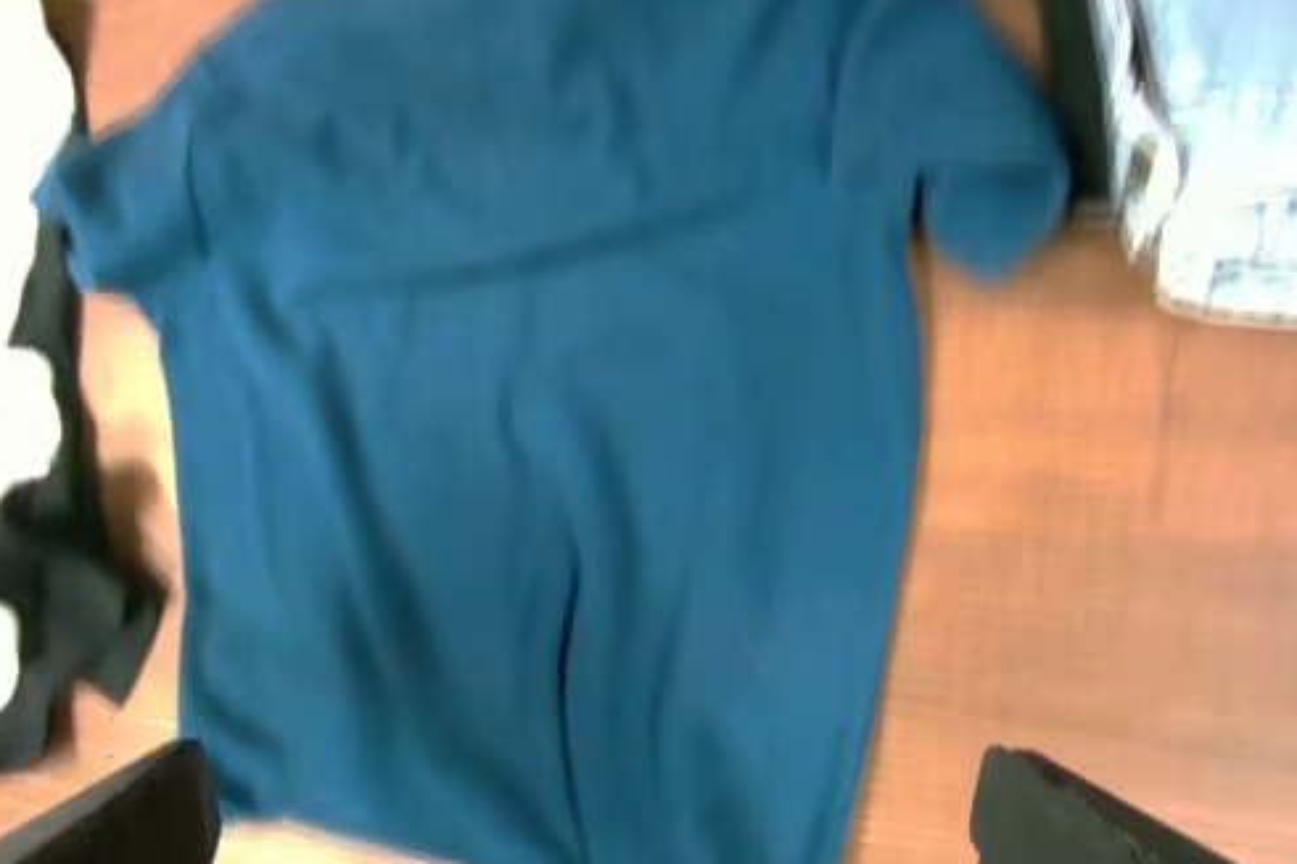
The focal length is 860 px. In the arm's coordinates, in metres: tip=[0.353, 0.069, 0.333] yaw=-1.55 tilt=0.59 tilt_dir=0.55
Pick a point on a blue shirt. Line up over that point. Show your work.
Blue shirt: pixel (495, 231)
Going straight down, the gripper lands at: (841, 591)
Error right in the picture ~ -0.193 m
Error up in the picture ~ 0.203 m
Picture right, in the arm's axes = (cos(yaw), sin(yaw)) = (cos(-1.55), sin(-1.55)) = (0.021, -1.000)
Picture up, in the arm's axes = (-sin(yaw), cos(yaw)) = (1.000, 0.021)
Move = error right * picture right + error up * picture up = -0.193 * (0.021, -1.000) + 0.203 * (1.000, 0.021) = (0.199, 0.197) m
New position = tip + move = (0.353, 0.069) + (0.199, 0.197) = (0.552, 0.266) m
Length of the move = sqrt(0.199**2 + 0.197**2) = 0.280 m
Lined up before the move (within 0.02 m)? 0.280 >= 0.02, so no
